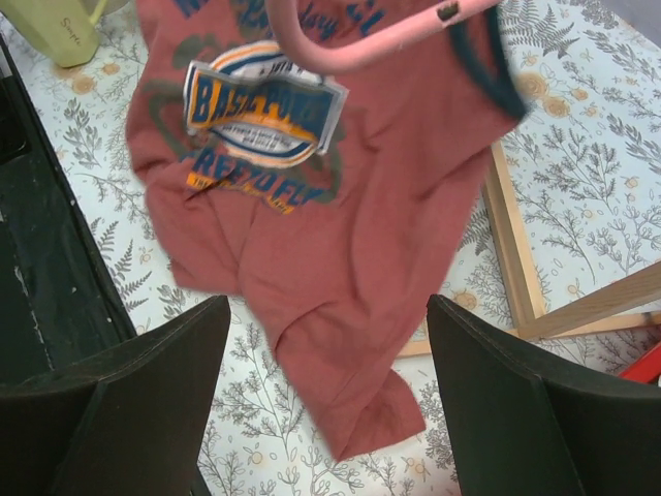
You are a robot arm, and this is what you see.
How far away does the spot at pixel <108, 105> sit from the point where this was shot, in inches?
approximately 19.0 in

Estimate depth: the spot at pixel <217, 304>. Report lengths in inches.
approximately 5.3 in

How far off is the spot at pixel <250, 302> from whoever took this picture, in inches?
approximately 14.1 in

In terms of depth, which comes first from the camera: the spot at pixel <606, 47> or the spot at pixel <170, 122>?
the spot at pixel <170, 122>

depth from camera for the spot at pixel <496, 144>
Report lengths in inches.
approximately 16.0 in

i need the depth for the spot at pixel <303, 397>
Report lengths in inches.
approximately 13.3 in

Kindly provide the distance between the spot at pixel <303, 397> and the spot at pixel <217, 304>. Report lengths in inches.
approximately 9.0 in

